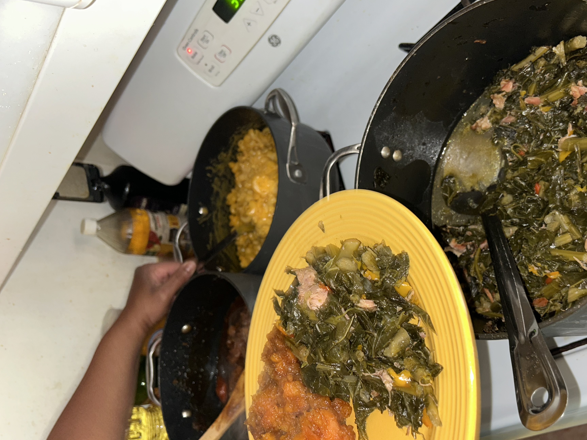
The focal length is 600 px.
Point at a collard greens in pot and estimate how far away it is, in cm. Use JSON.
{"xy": [563, 169], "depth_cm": 52.2}
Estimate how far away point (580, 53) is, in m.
0.512
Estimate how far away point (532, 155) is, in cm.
54.7
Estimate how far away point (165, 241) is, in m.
0.877
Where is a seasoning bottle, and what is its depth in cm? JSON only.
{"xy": [138, 230], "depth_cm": 83.6}
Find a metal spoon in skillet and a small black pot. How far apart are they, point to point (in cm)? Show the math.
Metal spoon in skillet: pixel (519, 327), depth ≈ 46.1 cm
Small black pot: pixel (201, 372), depth ≈ 76.6 cm
Offset in the image plane ≈ 32.9 cm
Depth offset = 76.6 - 46.1 = 30.5 cm
Straight-line distance = √(offset in the image plane² + depth offset²) = √(32.9² + 30.5²) = 44.9 cm
